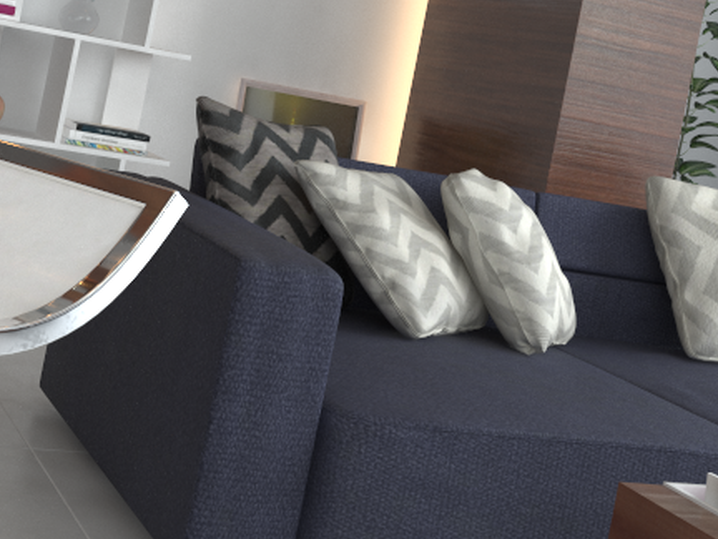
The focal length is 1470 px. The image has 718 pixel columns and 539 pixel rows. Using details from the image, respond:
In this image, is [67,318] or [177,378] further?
[177,378]

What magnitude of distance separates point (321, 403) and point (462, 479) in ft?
0.83

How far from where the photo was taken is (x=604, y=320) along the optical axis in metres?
3.46

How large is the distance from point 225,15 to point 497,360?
8.96ft

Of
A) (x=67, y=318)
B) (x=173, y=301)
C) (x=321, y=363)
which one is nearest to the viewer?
(x=67, y=318)

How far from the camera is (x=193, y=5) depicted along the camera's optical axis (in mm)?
5130

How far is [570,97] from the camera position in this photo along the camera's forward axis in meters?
4.48

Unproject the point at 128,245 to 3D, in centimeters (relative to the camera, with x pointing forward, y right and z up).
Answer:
(82, -13, 1)

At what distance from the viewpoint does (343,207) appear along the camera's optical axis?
2827mm

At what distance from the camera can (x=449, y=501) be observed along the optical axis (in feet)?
7.62

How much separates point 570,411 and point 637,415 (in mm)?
163

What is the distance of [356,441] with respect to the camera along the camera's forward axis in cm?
225

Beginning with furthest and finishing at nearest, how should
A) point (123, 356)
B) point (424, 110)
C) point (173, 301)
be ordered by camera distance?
point (424, 110), point (123, 356), point (173, 301)

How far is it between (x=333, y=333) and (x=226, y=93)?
123 inches

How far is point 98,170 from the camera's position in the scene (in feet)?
2.87

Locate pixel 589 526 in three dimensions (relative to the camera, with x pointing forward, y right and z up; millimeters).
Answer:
(2434, 367, -403)

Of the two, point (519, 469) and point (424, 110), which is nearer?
point (519, 469)

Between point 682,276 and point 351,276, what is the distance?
2.61ft

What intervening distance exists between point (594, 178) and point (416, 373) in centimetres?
220

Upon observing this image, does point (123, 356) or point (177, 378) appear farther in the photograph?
point (123, 356)

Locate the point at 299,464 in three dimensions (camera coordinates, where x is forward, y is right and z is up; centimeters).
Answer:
(226, -9, -29)

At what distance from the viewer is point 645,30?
14.9ft

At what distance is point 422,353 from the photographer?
267cm
